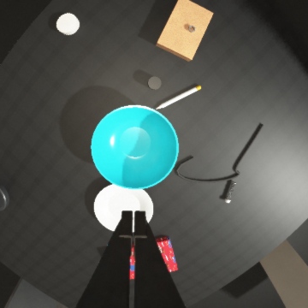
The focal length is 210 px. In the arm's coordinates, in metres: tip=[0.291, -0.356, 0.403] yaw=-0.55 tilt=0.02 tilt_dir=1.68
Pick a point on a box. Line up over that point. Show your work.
Box: at (180, 33)
Going straight down, the gripper lands at: (137, 127)
Gap right in the image ~ 0.079 m
Gap up in the image ~ 0.198 m
Image right, in the arm's axes = (cos(yaw), sin(yaw)) = (cos(-0.55), sin(-0.55)) = (0.853, -0.523)
Image up, in the arm's axes = (-sin(yaw), cos(yaw)) = (0.523, 0.853)
Move = gap right * image right + gap up * image up = 0.079 * (0.853, -0.523) + 0.198 * (0.523, 0.853) = (0.171, 0.128) m
New position = tip + move = (0.291, -0.356) + (0.171, 0.128) = (0.462, -0.228) m
Length of the move = sqrt(0.171**2 + 0.128**2) = 0.214 m
Already lined up (within 0.02 m)? 0.214 >= 0.02, so no
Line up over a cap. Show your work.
Cap: at (154, 83)
Going straight down, the gripper lands at: (137, 127)
Gap right in the image ~ 0.032 m
Gap up in the image ~ 0.092 m
Image right, in the arm's axes = (cos(yaw), sin(yaw)) = (cos(-0.55), sin(-0.55)) = (0.853, -0.523)
Image up, in the arm's axes = (-sin(yaw), cos(yaw)) = (0.523, 0.853)
Move = gap right * image right + gap up * image up = 0.032 * (0.853, -0.523) + 0.092 * (0.523, 0.853) = (0.075, 0.062) m
New position = tip + move = (0.291, -0.356) + (0.075, 0.062) = (0.366, -0.294) m
Length of the move = sqrt(0.075**2 + 0.062**2) = 0.097 m
Already lined up (within 0.02 m)? 0.097 >= 0.02, so no
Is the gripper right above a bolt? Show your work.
Bolt: at (230, 191)
Going straight down, the gripper lands at: (137, 127)
Gap right in the image ~ 0.234 m
Gap up in the image ~ -0.149 m
Image right, in the arm's axes = (cos(yaw), sin(yaw)) = (cos(-0.55), sin(-0.55)) = (0.853, -0.523)
Image up, in the arm's axes = (-sin(yaw), cos(yaw)) = (0.523, 0.853)
Move = gap right * image right + gap up * image up = 0.234 * (0.853, -0.523) + (-0.149) * (0.523, 0.853) = (0.122, -0.249) m
New position = tip + move = (0.291, -0.356) + (0.122, -0.249) = (0.413, -0.605) m
Length of the move = sqrt(0.122**2 + (-0.249)**2) = 0.277 m
Lined up (within 0.02 m)? 0.277 >= 0.02, so no
